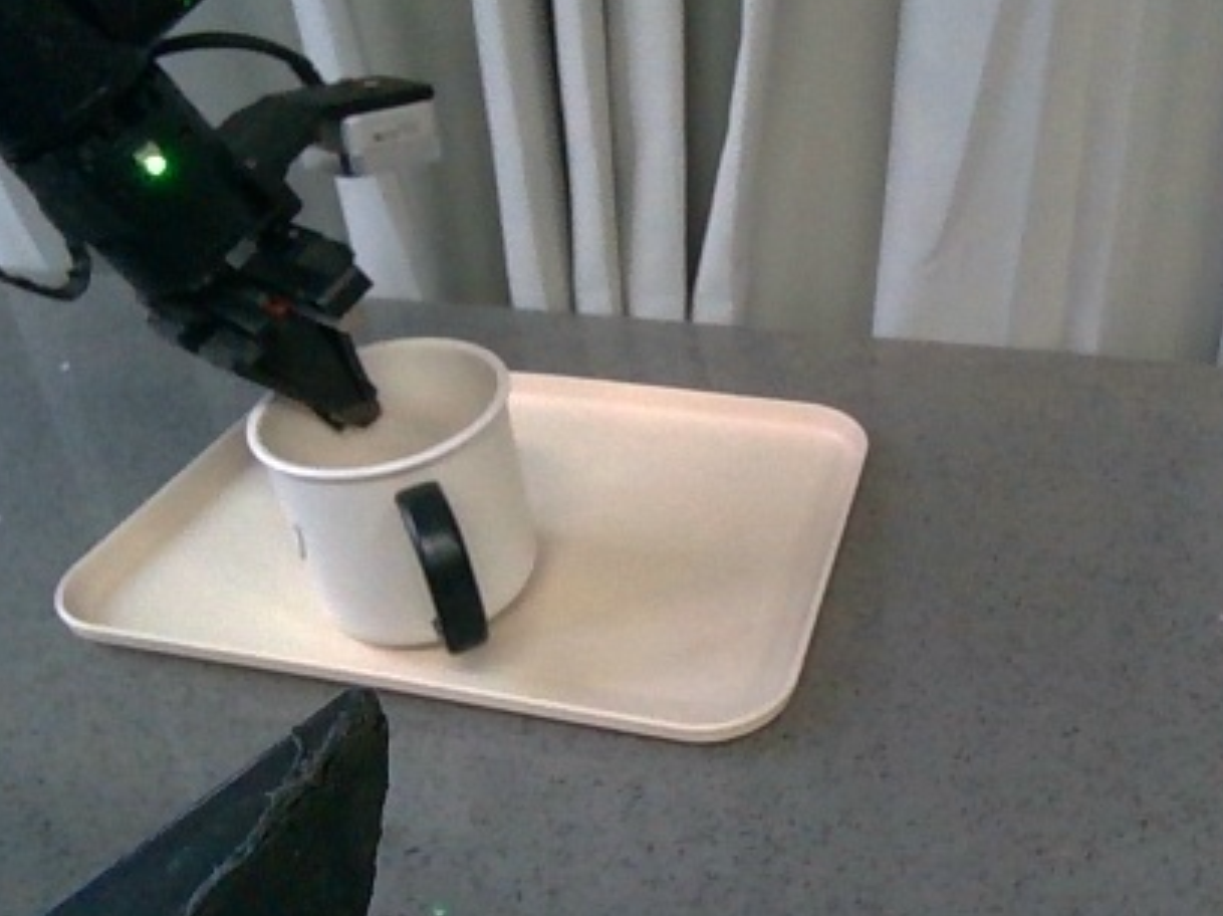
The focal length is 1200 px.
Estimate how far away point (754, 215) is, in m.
0.670
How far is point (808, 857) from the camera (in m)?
0.382
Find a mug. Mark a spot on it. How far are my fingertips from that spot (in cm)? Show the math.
Where the fingertips would meet: pixel (881, 730), depth ≈ 10.0 cm
Mug: pixel (408, 507), depth ≈ 41.2 cm
Forward = object depth − fingertip depth = 41.2 − 10.0 = 31.2 cm
Right of the fingertips ≈ -13.8 cm
Down from the fingertips ≈ -0.6 cm
Total distance = √(forward² + right² + down²) = √(31.2² + (-13.8)² + (-0.6)²) = 34.1 cm
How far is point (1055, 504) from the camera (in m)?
0.554
